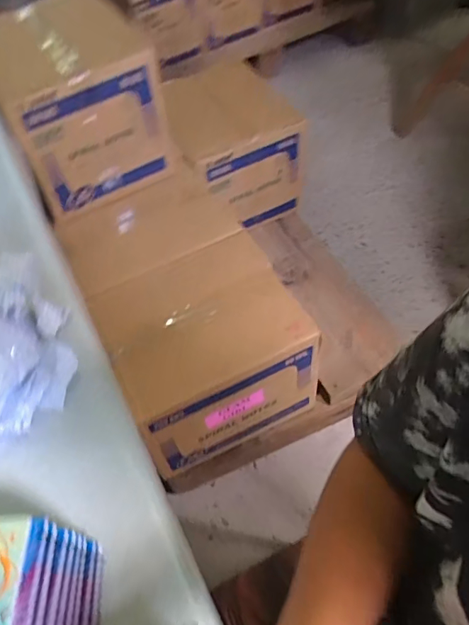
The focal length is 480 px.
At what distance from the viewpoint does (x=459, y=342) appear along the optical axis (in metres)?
0.246

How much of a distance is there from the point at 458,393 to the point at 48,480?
0.364 metres

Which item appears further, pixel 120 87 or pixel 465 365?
pixel 120 87

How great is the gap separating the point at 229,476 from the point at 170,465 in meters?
0.259

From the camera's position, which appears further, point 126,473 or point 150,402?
point 150,402

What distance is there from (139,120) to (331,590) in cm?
111.9

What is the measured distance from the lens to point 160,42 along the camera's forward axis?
2.351m

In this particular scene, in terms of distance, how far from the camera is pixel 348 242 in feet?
5.659

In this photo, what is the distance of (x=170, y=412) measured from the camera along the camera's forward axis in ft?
2.866

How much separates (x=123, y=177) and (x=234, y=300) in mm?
473

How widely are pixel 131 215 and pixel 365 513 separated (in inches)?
40.98

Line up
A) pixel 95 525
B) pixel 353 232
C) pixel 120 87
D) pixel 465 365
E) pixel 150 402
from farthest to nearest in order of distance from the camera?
pixel 353 232, pixel 120 87, pixel 150 402, pixel 95 525, pixel 465 365

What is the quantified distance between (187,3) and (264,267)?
1628mm

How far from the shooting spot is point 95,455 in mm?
454

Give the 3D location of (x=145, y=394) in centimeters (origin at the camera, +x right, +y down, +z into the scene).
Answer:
(-16.6, 15.8, 86.8)

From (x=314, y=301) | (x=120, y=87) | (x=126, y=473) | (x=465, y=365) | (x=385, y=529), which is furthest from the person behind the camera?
(x=314, y=301)

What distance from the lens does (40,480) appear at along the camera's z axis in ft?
1.408

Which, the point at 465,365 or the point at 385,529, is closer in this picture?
the point at 465,365

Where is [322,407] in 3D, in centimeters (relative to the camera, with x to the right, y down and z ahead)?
(22.0, 25.1, 120.6)

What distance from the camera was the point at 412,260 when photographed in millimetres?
1647

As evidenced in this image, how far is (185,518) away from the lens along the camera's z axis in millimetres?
1162

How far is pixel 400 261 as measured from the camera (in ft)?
5.414

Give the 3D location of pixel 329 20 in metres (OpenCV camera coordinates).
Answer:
(0.405, -1.244, 2.382)
